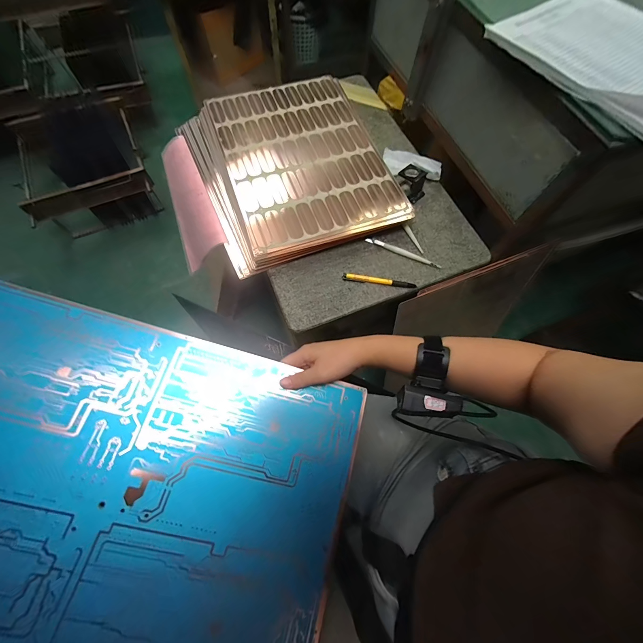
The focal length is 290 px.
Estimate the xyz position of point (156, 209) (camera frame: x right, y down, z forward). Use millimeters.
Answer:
(-668, -454, 1182)

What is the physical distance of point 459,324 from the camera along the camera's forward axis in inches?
34.39

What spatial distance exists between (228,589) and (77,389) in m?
0.280

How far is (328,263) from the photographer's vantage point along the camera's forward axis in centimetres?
55.1

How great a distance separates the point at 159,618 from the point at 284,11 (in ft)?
5.486

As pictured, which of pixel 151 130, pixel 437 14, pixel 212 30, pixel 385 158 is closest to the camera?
pixel 437 14

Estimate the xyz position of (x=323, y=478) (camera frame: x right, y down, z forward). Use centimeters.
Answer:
(0.2, 19.6, 36.6)

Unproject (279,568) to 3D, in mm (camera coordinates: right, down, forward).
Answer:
(-47, 280, 332)

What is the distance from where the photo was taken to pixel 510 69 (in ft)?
1.380

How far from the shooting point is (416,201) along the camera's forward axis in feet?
1.991

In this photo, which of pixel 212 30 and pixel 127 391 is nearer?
pixel 127 391

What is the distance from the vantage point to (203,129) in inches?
25.32

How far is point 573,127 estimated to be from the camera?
0.378m

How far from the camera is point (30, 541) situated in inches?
11.46

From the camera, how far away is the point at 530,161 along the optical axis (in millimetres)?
440

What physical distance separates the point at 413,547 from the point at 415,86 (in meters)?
0.783

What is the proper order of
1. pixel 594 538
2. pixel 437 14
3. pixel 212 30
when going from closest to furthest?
pixel 594 538
pixel 437 14
pixel 212 30

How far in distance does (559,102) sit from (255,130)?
1.722ft

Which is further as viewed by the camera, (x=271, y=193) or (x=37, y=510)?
(x=271, y=193)

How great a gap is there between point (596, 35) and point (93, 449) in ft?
2.730

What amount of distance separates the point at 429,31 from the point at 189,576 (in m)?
0.873

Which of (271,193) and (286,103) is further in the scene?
(286,103)

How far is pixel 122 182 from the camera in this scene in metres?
0.996
